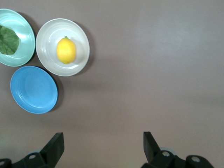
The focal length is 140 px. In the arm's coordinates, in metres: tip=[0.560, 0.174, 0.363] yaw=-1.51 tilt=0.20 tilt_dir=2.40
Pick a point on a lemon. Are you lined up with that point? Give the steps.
Lemon: pixel (66, 50)
Going straight down, the gripper lands at: (122, 76)
Error right in the picture ≈ -0.181 m
Error up in the picture ≈ 0.097 m
Picture right, in the arm's axes = (cos(yaw), sin(yaw)) = (cos(-1.51), sin(-1.51)) = (0.061, -0.998)
Picture up, in the arm's axes = (-sin(yaw), cos(yaw)) = (0.998, 0.061)
Move = error right × picture right + error up × picture up = -0.181 × (0.061, -0.998) + 0.097 × (0.998, 0.061) = (0.086, 0.187) m
New position = tip + move = (0.560, 0.174) + (0.086, 0.187) = (0.646, 0.361) m
Distance to move = √(0.086² + 0.187²) = 0.206 m
Lined up (within 0.02 m)? 0.206 ≥ 0.02, so no
